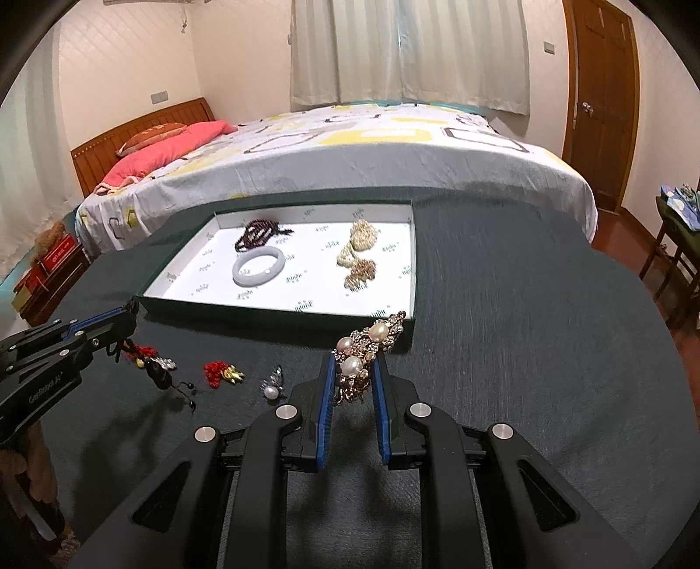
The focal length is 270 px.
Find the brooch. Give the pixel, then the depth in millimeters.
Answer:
[365,350], 115 millimeters

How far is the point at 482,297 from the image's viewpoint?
0.252 metres

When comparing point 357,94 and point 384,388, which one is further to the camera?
point 357,94

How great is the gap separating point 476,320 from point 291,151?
51.7 cm

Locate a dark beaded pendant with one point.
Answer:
[161,375]

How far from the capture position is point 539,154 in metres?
0.466

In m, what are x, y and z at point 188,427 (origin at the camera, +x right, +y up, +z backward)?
(-0.139, -0.113, -0.172)

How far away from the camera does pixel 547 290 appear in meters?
0.247

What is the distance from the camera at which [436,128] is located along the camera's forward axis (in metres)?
0.636

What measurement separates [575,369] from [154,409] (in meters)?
0.390

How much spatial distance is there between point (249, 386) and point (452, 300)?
20.3cm

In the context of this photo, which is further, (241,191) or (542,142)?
(542,142)

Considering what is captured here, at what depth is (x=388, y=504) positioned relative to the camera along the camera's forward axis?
0.421 ft

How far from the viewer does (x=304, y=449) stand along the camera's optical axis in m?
0.063

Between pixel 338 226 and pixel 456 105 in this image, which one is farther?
pixel 456 105

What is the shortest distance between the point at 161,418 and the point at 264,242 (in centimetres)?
26.4

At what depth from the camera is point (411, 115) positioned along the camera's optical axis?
959 millimetres

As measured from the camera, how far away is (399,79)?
1.314 metres

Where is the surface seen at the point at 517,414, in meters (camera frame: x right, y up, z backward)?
(0.122, -0.091, -0.158)
